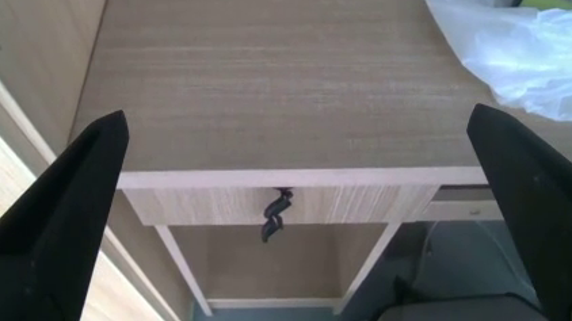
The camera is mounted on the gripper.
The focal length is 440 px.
Prompt: Can you tell how far the surface at <519, 202> is from the camera?
Response: Approximately 10.8cm.

Prompt: Camera distance of the surface at <67, 60>?
Response: Approximately 33.7cm.

Prompt: Is the surface at <80, 52> less than 80cm from the camera?
Response: Yes.

Prompt: The surface at <91, 218> or the surface at <408, 132>, farther from camera?
Response: The surface at <408, 132>.

Prompt: The surface at <153, 107> is less than 20cm from camera, true?
Response: No.

Prompt: Find the depth of the surface at <392, 267>.
Response: Approximately 99.5cm.

Prompt: Tell me how far it is between the surface at <91, 218> and the surface at <153, 107>.
Response: Approximately 27.3cm.

